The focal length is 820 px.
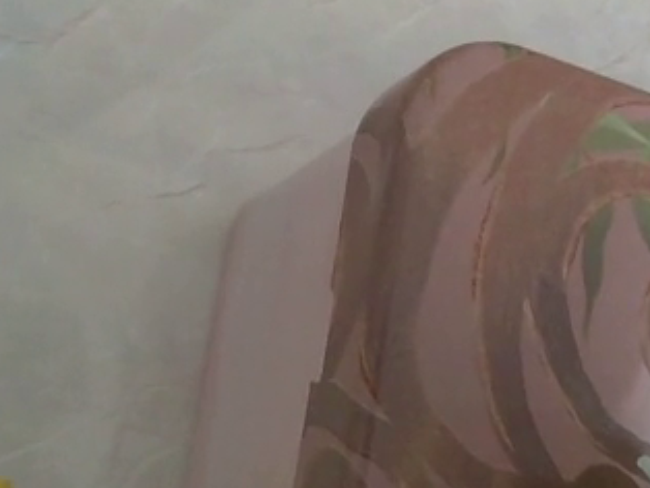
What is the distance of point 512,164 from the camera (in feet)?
0.309

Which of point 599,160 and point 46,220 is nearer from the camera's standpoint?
point 599,160

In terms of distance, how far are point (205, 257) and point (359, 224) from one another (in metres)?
0.073

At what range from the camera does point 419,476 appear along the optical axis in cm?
8.7

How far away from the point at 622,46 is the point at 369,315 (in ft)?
0.504

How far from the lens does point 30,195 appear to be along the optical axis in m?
0.153

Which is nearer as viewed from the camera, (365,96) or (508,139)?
(508,139)

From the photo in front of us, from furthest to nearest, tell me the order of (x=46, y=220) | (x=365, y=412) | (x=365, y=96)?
(x=365, y=96)
(x=46, y=220)
(x=365, y=412)

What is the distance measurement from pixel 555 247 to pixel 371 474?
1.33 inches

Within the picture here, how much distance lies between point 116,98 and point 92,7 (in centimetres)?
1.9

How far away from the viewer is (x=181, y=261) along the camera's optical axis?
16.1cm

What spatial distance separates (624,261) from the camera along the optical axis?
0.097m

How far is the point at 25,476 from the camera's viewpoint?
0.147 m

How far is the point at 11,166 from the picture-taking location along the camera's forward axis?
0.152 metres

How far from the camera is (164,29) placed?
0.166 metres

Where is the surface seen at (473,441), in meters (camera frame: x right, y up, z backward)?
(0.016, -0.021, -0.089)

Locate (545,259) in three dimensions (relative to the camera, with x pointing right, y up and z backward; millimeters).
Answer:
(26, -2, -94)

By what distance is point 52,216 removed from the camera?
0.154m

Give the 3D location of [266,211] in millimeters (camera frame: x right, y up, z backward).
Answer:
(-11, 6, -155)

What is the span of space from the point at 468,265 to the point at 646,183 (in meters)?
0.028

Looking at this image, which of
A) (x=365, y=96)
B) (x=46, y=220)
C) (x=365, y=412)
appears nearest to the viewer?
(x=365, y=412)
